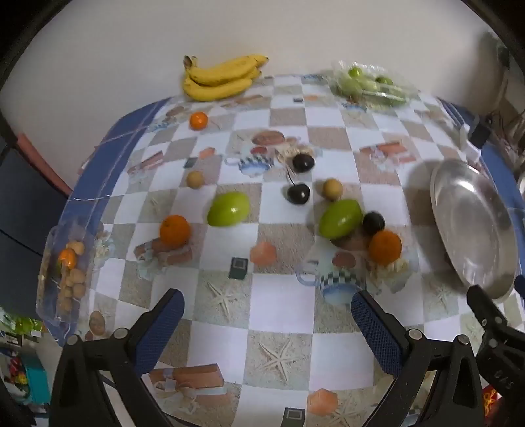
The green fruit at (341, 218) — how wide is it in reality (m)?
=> 0.035m
